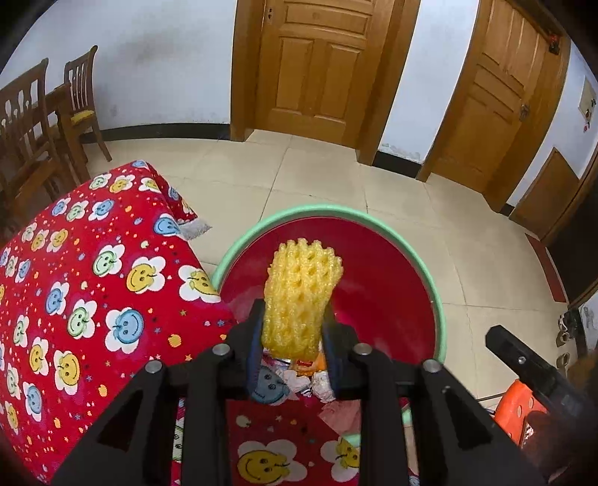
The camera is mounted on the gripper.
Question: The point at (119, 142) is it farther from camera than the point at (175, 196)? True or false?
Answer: true

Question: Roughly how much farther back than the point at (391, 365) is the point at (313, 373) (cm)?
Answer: 28cm

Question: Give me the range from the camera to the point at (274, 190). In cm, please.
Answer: 113cm

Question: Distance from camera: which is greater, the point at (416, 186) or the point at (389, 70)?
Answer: the point at (416, 186)

